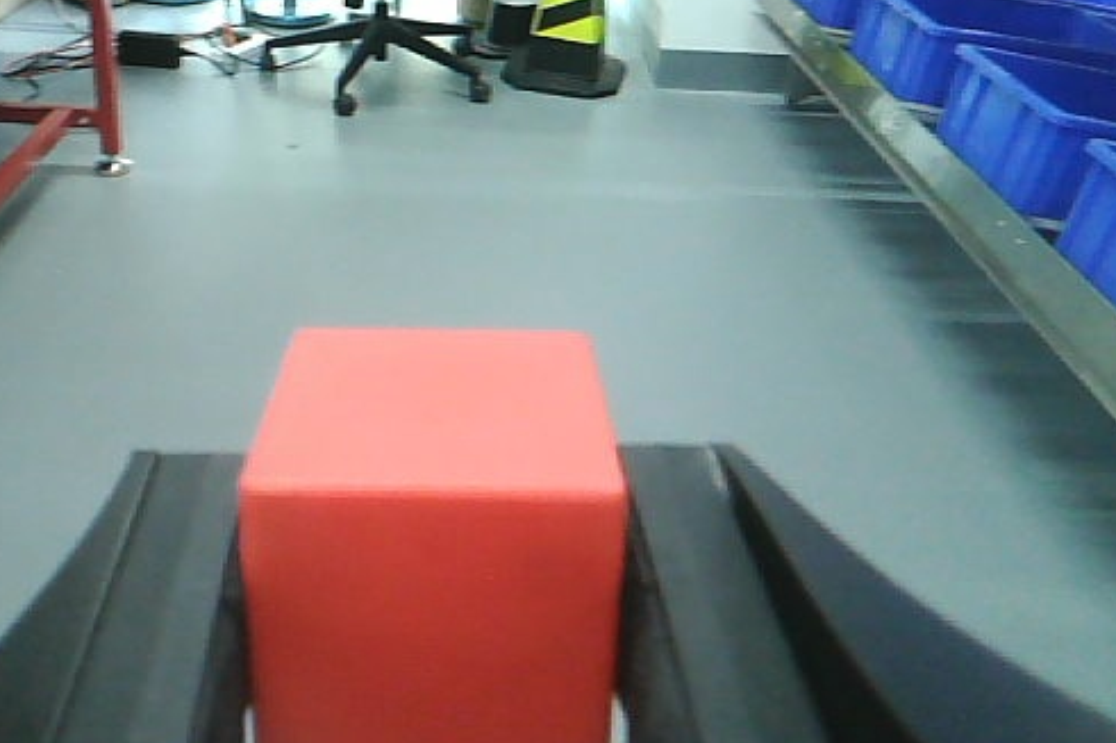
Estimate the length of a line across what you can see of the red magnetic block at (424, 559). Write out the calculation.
Real size ≈ 3.2 cm
Endpoints: (242, 554), (622, 565)
Size in the image = √((622 − 242)² + (565 − 554)²) = 380 px
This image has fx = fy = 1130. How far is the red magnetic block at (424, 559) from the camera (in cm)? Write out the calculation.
Depth = focal length × real size / size in the image = 1130 × 3.2 / 380 = 9.5 cm
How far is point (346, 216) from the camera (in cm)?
237.3
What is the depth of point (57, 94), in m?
2.953
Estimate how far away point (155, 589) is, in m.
0.090
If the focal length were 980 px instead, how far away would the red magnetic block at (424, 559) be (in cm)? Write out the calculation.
Depth = focal length × real size / size in the image = 980 × 3.2 / 380 = 8.3 cm
